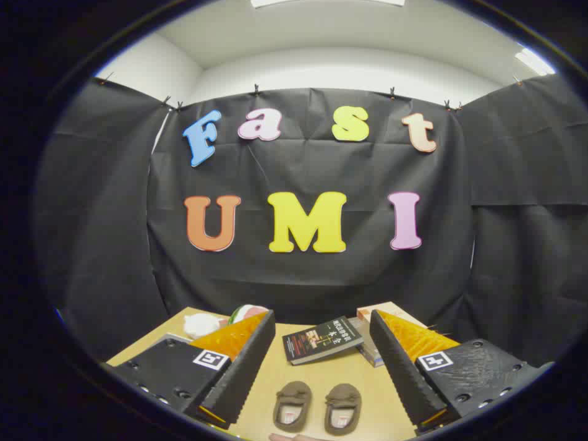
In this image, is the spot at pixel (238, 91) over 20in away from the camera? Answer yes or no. yes
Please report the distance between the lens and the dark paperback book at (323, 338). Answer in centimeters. around 55.3cm
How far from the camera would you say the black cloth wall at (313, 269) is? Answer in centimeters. around 88.2cm
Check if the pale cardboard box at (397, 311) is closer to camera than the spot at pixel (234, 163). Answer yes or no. yes
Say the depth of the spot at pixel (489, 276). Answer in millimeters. around 589mm
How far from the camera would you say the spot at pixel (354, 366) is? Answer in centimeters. around 44.6cm
